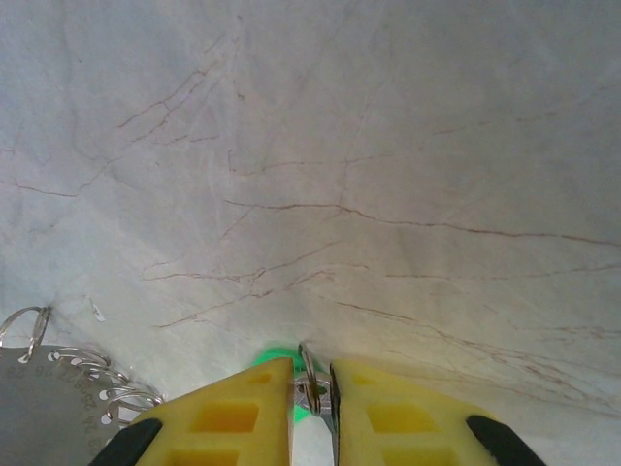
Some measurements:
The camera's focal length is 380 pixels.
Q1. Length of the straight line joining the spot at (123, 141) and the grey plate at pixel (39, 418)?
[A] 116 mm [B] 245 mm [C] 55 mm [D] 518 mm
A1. A

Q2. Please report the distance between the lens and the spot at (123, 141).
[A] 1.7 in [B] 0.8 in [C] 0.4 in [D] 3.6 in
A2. D

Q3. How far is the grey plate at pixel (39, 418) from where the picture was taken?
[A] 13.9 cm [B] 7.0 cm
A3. A

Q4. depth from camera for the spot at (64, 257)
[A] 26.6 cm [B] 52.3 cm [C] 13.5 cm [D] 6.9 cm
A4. C

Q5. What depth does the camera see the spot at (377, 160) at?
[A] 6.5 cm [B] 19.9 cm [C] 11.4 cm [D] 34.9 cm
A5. A

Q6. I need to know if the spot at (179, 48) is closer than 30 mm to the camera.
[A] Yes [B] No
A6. B

